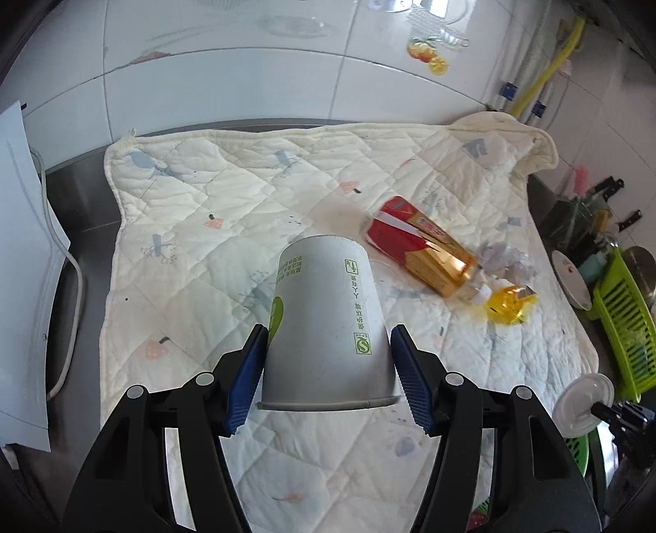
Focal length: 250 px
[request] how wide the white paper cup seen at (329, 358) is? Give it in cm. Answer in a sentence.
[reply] Width-wise, the white paper cup seen at (329, 358) comes in at 5.3 cm.
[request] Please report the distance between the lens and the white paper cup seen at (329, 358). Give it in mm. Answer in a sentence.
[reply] The camera is separated from the white paper cup seen at (329, 358) by 94 mm.
